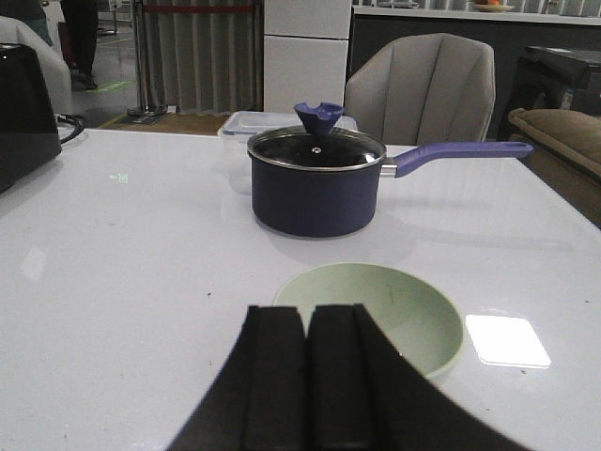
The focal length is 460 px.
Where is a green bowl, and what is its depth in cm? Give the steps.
Pixel: (420, 321)
Edge pixels: (295, 276), (461, 343)
Apparent size = sqrt((461 - 295)^2 + (343 - 276)^2) = 179 px
True size ≈ 13.4 cm
Depth = focal length * true size / apparent size = 460 * 13.4 / 179 = 34.4 cm
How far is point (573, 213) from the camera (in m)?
0.651
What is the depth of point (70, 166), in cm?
74.0
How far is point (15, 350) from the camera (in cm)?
36.3
